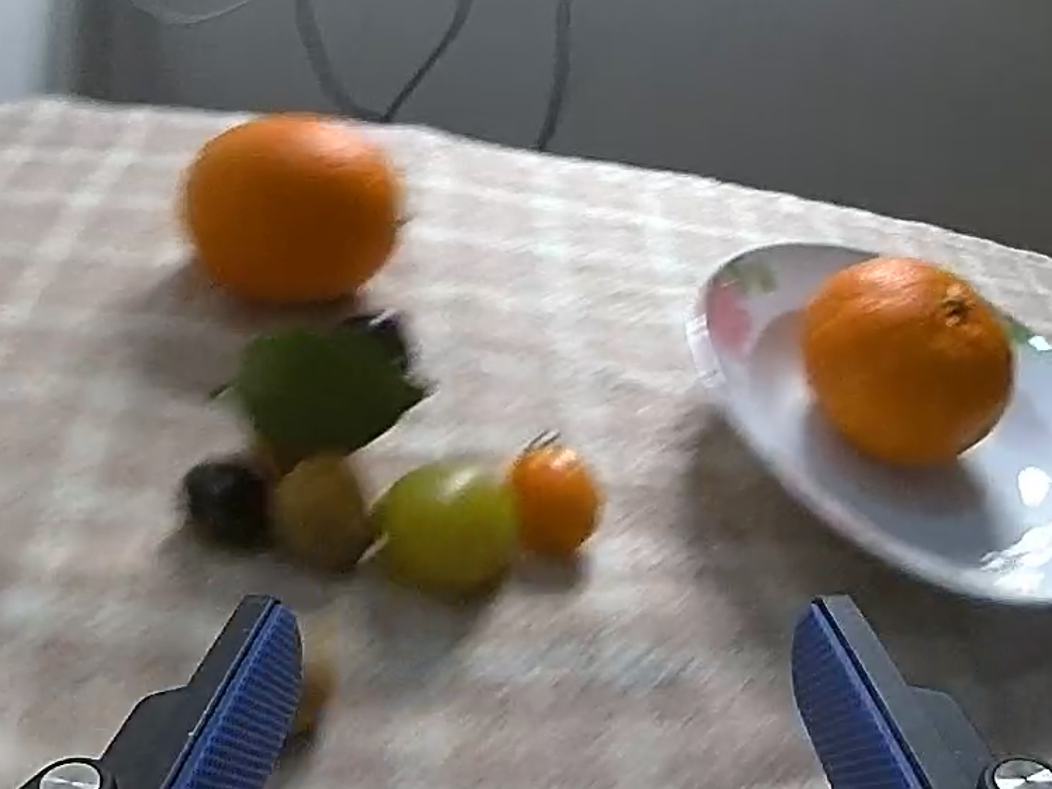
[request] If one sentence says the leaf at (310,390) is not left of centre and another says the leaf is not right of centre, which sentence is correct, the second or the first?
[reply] The second.
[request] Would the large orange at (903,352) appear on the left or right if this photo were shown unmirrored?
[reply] Right.
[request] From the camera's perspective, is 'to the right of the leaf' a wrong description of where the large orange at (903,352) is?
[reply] No.
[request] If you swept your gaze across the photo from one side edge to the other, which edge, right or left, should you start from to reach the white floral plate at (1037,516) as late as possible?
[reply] Left.
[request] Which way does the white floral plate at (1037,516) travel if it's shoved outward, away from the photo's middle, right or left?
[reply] Right.
